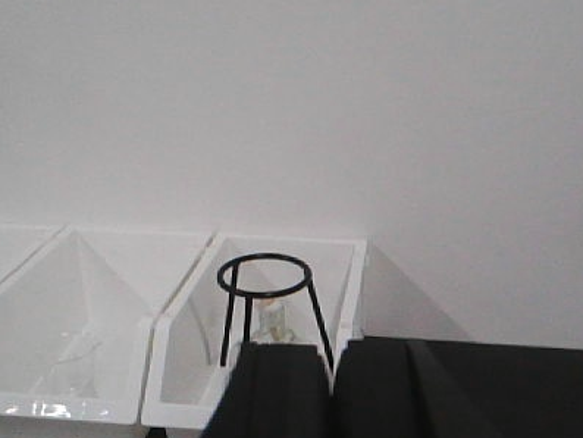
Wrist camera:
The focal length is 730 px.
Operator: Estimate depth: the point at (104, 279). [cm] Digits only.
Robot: 77.7
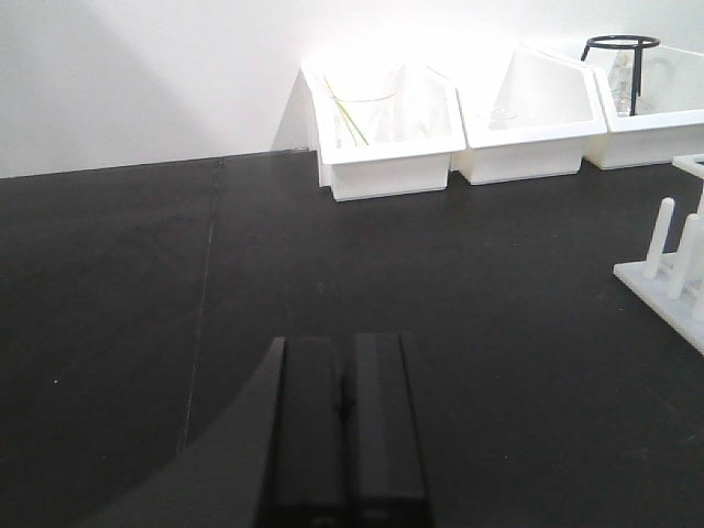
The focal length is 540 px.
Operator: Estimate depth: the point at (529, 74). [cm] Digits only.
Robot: 73.3
